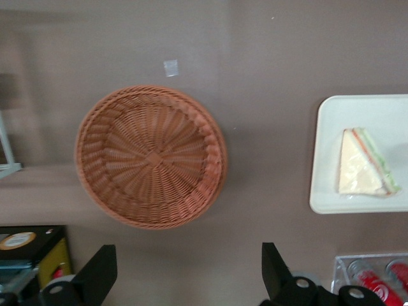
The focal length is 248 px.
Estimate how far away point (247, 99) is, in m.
0.508
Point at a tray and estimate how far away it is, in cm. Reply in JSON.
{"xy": [328, 153], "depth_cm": 53.7}
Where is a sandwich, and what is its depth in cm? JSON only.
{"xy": [366, 165], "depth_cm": 54.5}
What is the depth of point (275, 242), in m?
0.598
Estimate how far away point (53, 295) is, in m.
0.095
